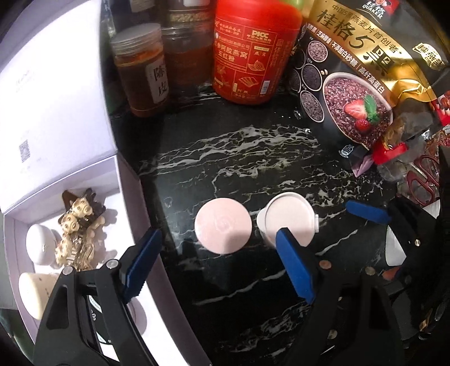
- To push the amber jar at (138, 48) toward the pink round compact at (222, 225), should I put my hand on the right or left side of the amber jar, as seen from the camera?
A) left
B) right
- A) left
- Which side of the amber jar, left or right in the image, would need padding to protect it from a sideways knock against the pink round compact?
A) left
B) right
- B) right
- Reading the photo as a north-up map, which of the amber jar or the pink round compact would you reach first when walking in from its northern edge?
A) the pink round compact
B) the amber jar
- B) the amber jar
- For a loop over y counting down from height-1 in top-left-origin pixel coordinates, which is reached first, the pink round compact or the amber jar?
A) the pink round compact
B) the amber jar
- A) the pink round compact
